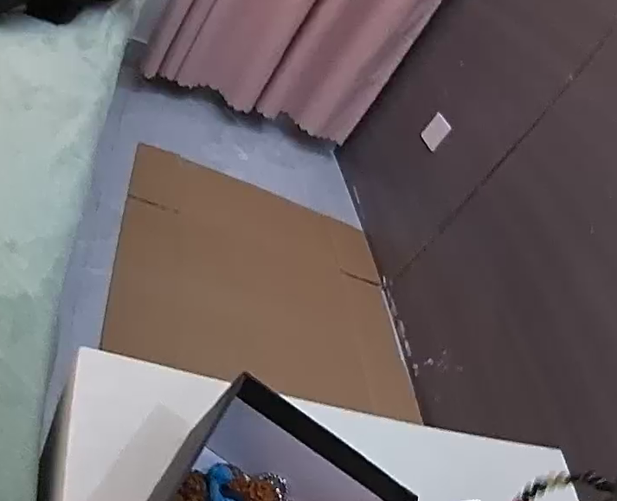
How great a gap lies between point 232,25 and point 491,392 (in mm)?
1167

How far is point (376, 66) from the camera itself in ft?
5.275

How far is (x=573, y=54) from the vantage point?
104.3 cm

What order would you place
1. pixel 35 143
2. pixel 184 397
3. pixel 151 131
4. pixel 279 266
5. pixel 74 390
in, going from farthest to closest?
1. pixel 151 131
2. pixel 279 266
3. pixel 35 143
4. pixel 184 397
5. pixel 74 390

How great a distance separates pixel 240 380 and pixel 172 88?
1525mm

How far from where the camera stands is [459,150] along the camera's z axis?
1302mm

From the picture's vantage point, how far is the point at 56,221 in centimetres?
31.8

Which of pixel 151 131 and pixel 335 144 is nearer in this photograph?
pixel 151 131

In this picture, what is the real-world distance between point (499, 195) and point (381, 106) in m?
0.670

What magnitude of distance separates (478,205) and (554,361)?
425mm

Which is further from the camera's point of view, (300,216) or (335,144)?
(335,144)

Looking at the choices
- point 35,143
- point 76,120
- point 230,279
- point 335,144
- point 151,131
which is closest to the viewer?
point 35,143

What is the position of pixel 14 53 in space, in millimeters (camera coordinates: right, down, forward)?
(-273, -208, 442)

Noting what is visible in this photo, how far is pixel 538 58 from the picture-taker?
44.83 inches

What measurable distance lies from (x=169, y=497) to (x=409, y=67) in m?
1.635

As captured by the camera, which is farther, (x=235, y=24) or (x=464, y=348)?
(x=235, y=24)

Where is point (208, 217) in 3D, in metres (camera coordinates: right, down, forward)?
(-0.222, -0.076, 1.185)

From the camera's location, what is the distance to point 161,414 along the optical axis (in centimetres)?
24.8

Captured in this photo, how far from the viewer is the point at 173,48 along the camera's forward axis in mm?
1440

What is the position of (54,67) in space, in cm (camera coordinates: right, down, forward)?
(-23.6, -18.9, 46.0)

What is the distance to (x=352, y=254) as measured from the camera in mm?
1418

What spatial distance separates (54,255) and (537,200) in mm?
971

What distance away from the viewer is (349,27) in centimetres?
150.6
